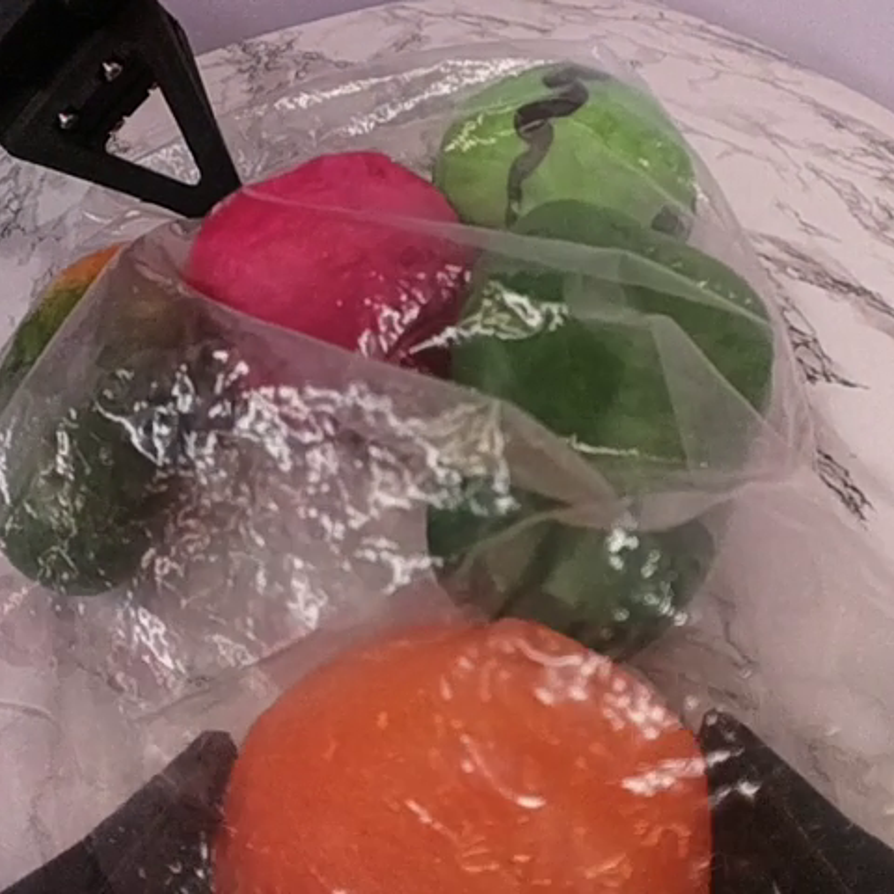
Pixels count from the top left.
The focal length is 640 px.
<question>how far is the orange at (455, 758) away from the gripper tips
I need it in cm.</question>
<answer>2.7</answer>
